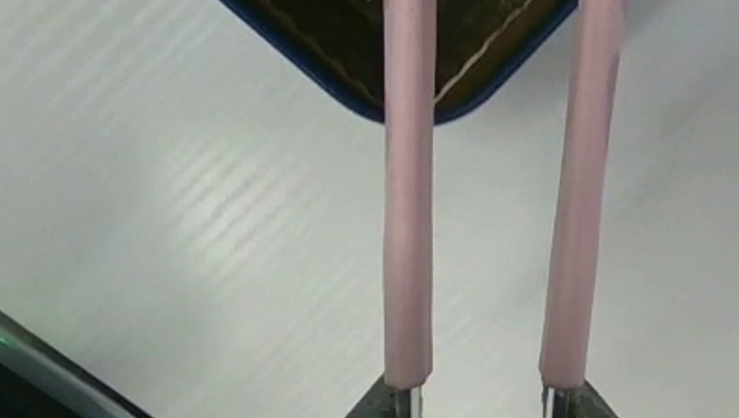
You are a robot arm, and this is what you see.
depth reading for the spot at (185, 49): 21 cm
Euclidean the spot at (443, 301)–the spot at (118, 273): 9 cm
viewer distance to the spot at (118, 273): 23 cm
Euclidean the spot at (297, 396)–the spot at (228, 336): 3 cm
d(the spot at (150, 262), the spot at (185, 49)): 6 cm
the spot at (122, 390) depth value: 25 cm
